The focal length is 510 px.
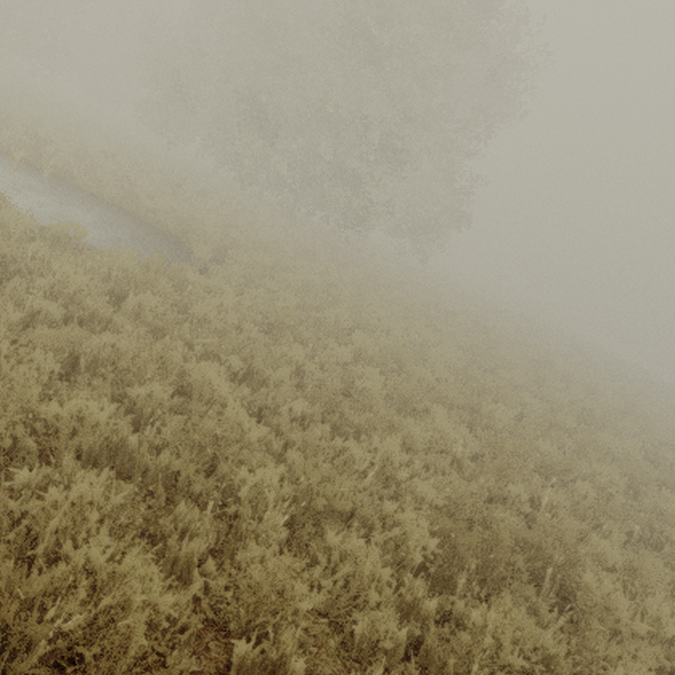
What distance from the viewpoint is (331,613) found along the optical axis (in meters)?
4.37

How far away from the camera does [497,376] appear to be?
13011 millimetres

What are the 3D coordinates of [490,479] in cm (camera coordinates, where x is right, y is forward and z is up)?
(208, 736, -188)

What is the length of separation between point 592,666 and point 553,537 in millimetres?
1659

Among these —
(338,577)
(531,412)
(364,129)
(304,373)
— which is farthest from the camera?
(364,129)

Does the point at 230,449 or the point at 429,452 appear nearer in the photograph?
the point at 230,449

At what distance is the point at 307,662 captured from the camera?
3642 mm

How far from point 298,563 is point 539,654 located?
260cm

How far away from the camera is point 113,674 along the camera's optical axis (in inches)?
116

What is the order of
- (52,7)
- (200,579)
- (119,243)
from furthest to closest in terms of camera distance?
(52,7)
(119,243)
(200,579)

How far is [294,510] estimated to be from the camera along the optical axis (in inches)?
189

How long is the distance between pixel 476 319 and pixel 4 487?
22165mm

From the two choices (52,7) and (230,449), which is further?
(52,7)

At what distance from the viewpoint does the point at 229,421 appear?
5.50 metres

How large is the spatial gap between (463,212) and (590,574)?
28.3m

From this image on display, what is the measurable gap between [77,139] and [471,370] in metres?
17.3

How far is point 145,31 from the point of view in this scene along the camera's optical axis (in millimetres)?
31075

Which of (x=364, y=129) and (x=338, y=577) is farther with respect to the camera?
(x=364, y=129)

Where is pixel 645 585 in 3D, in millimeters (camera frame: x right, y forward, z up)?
(3812, 6910, -3020)

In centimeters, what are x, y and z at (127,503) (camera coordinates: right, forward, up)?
(-160, 406, -123)
